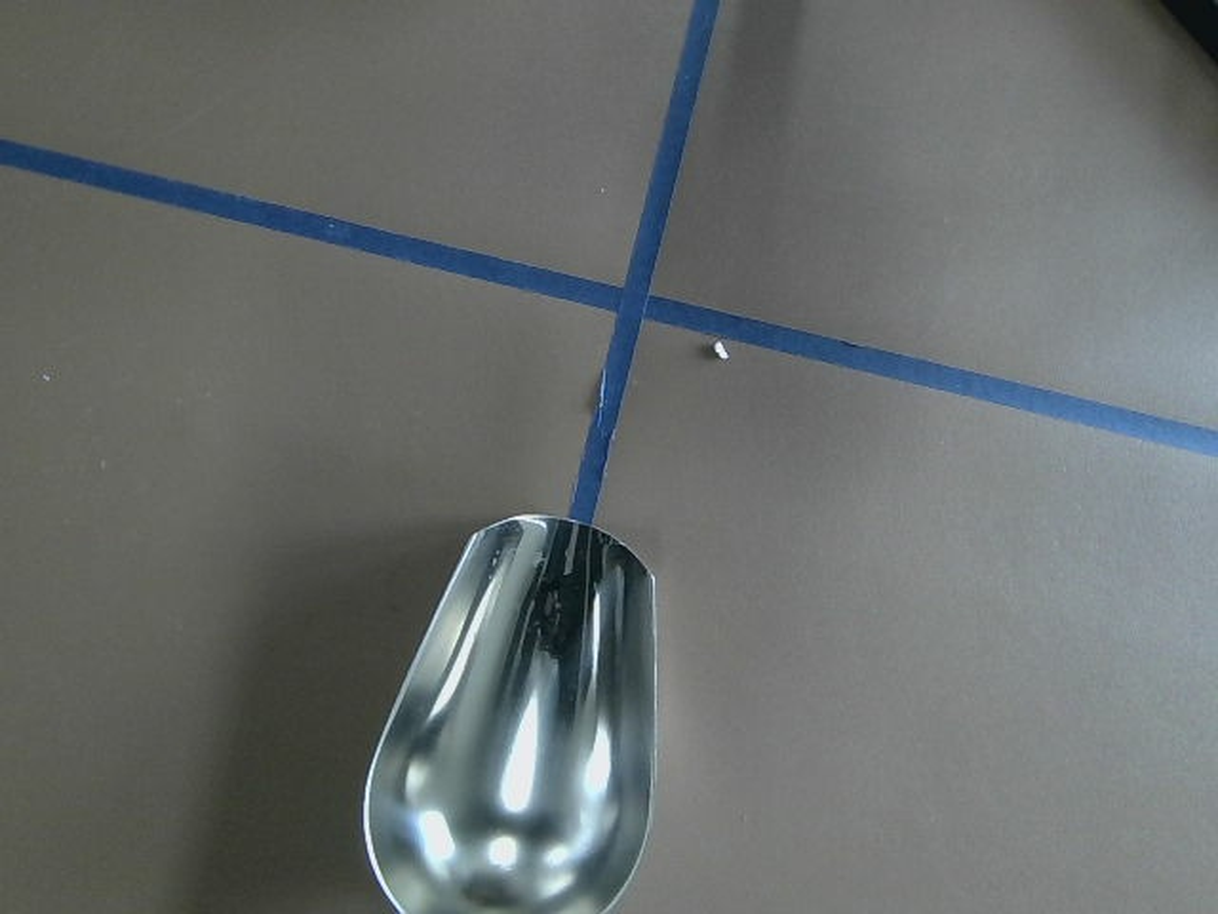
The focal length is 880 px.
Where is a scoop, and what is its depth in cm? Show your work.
Location: (514, 762)
Endpoints: (391, 715), (653, 715)
Apparent size = 653 − 391 = 262 px
True size ≈ 9.4 cm
Depth = focal length × true size ÷ apparent size = 880 × 9.4 ÷ 262 = 31.6 cm
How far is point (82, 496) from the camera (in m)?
0.339
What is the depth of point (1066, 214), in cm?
35.3
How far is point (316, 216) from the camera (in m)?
0.347
